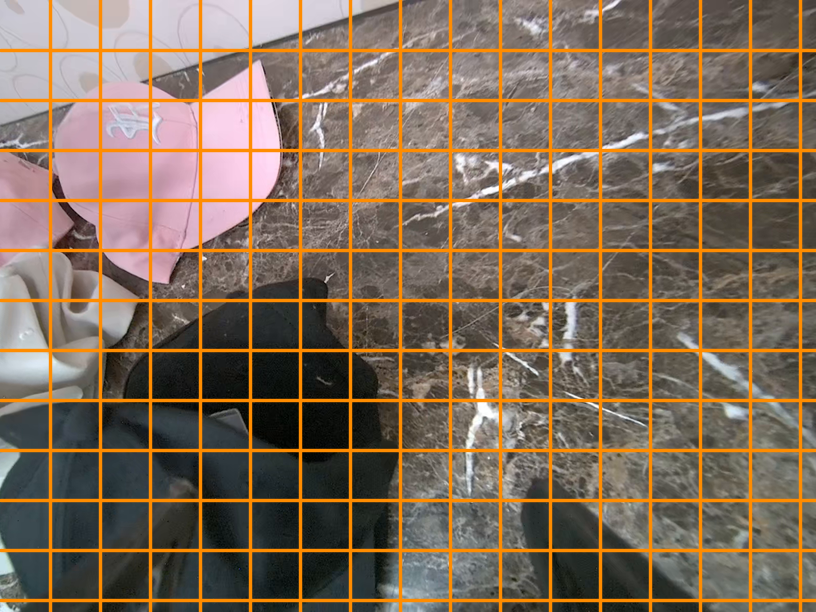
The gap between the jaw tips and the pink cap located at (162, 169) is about 31.4 centimeters.
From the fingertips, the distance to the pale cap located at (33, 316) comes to 31.6 centimeters.
